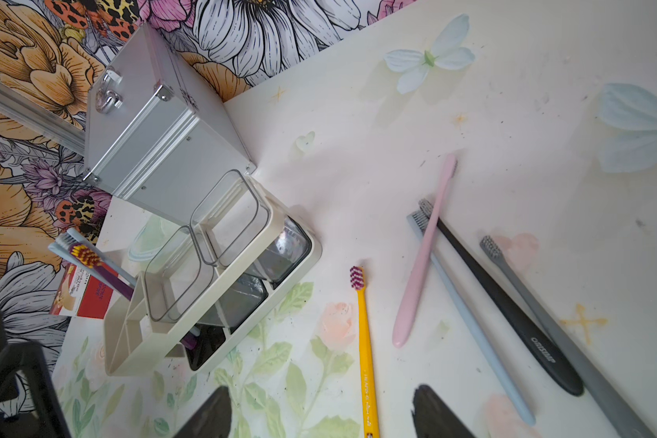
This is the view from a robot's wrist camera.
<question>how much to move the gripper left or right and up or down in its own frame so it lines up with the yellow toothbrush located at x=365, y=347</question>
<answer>42 mm to the right and 111 mm down</answer>
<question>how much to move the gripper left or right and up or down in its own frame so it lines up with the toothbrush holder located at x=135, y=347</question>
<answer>190 mm to the left and 117 mm down</answer>
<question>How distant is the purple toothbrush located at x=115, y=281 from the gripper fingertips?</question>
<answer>281 mm</answer>
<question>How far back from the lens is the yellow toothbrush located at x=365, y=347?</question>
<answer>259 mm</answer>
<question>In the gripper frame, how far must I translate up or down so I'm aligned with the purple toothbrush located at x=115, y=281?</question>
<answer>66 mm down</answer>
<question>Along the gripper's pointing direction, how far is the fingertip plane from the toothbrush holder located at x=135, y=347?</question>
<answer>132 mm</answer>
